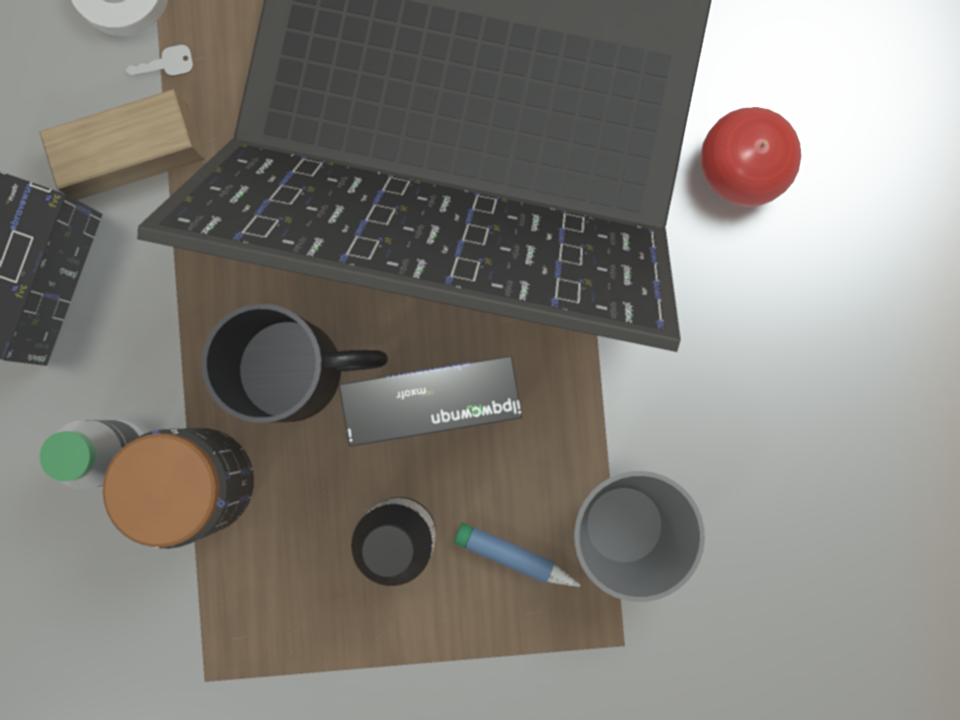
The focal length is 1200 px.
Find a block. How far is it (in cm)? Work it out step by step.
Position in the image: (122, 145)
Edge pixels: (50, 168), (193, 123)
Apparent size = √((193 − 50)² + (168 − 123)²) = 150 px
True size ≈ 9.7 cm
Depth = focal length × true size / apparent size = 1200 × 9.7 / 150 = 77.6 cm
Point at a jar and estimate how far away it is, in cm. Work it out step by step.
Position in the image: (177, 486)
Edge pixels: (178, 428), (178, 547)
Apparent size = 547 − 428 = 119 px
True size ≈ 7.2 cm
Depth = focal length × true size / apparent size = 1200 × 7.2 / 119 = 72.6 cm
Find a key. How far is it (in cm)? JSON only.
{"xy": [167, 62], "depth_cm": 83.6}
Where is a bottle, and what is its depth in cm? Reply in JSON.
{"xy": [85, 451], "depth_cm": 71.9}
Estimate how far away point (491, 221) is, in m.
0.77
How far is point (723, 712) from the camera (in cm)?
81.9
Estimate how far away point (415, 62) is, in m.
0.83
